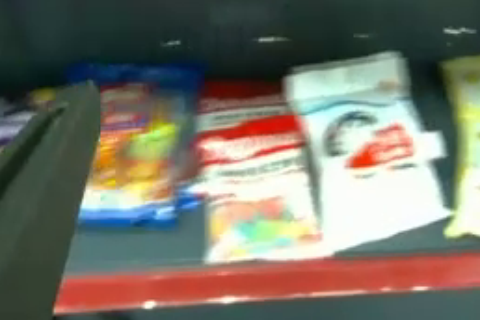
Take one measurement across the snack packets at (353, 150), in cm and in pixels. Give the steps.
Real span ≈ 14.2 cm
Opposite edges: (312, 160), (428, 134)
Apparent span = √((428 - 312)² + (160 - 134)²) = 119 px
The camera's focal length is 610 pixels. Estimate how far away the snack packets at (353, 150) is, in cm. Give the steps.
Depth = focal length × real span / apparent span = 610 × 14.2 / 119 = 72.8 cm
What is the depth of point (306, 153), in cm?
68.0
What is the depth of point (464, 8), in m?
0.774
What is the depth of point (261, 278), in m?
0.632
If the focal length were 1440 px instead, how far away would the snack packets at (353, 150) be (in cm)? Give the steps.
Depth = focal length × real span / apparent span = 1440 × 14.2 / 119 = 171.8 cm
